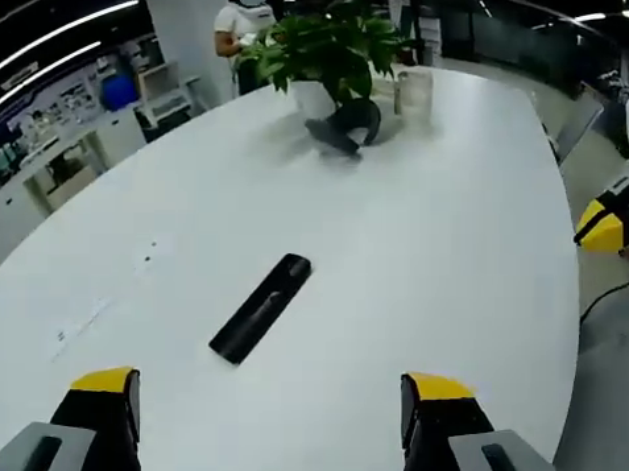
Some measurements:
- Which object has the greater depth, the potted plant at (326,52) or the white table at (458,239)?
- The potted plant is further.
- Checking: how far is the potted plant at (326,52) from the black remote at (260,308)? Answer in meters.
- Best guess: 0.484 m.
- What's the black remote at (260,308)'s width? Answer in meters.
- Approximately 0.038 m.
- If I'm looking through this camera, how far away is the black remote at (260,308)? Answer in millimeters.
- I'd say 295 mm.
